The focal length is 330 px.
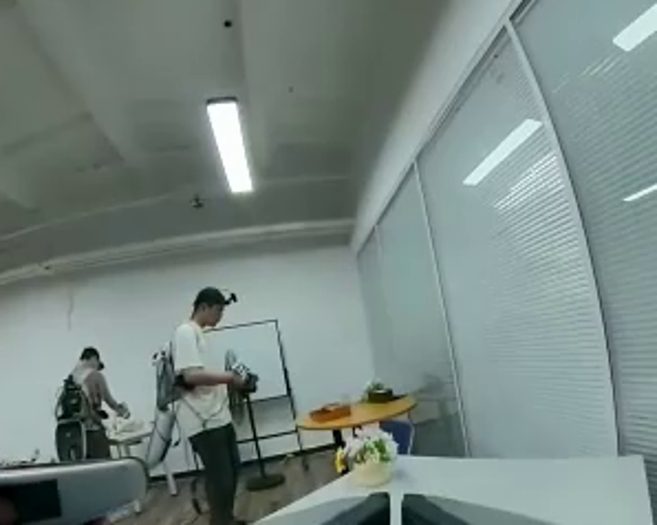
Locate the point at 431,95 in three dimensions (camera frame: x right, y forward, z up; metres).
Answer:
(0.607, 2.028, 1.080)

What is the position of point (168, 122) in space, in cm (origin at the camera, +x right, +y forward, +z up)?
(-185.4, 381.8, 164.7)

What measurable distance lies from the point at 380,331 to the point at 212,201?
304.2 cm

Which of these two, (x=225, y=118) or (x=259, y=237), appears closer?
(x=225, y=118)

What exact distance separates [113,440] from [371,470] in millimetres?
3676

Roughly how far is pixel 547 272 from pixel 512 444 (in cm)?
91.1

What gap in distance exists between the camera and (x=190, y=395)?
2279mm

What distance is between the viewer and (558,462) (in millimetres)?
763

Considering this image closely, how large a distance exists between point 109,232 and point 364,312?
395.7cm

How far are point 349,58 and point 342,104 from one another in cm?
65.5

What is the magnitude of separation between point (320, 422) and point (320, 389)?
208.0 centimetres

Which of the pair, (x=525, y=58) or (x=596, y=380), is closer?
(x=596, y=380)

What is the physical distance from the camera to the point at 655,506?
0.513 meters

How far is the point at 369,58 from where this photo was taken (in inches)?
122.43

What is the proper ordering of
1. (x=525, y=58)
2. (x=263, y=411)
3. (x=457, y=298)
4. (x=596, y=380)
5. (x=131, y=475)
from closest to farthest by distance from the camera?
(x=131, y=475), (x=596, y=380), (x=525, y=58), (x=457, y=298), (x=263, y=411)

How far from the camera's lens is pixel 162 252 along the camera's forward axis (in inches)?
190.32

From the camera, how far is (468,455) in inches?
70.95

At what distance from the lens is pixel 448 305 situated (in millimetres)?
2019

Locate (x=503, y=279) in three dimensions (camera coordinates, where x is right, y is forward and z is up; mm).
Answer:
(801, 1407, -52)

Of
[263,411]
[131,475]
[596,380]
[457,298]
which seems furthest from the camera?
[263,411]

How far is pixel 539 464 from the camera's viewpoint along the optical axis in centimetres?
79.7

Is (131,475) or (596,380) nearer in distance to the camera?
(131,475)

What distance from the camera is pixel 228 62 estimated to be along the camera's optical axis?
316.6cm
